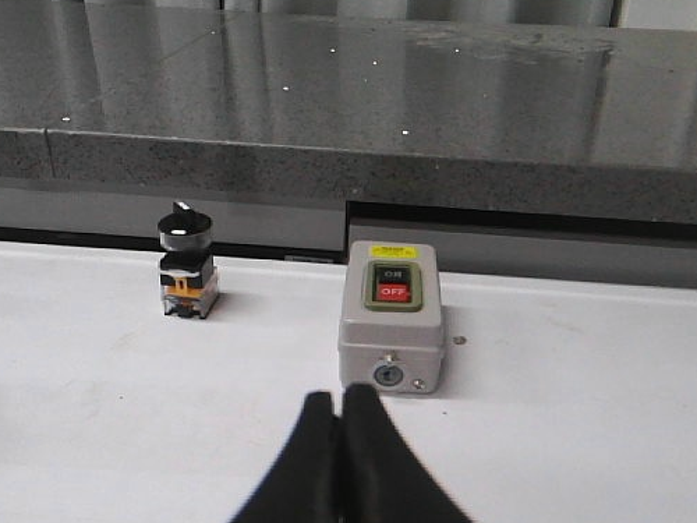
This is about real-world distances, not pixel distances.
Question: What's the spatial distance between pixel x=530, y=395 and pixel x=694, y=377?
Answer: Close to 10.0 centimetres.

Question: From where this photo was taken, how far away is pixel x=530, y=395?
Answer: Depth: 38.1 centimetres.

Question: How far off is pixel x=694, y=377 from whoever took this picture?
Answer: It's roughly 39.8 centimetres from the lens.

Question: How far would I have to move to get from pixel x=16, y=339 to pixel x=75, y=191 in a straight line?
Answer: The distance is about 14.9 centimetres.

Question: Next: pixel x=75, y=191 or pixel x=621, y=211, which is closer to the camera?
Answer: The nearer one is pixel x=621, y=211.

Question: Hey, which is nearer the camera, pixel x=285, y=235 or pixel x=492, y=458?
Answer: Pixel x=492, y=458 is closest.

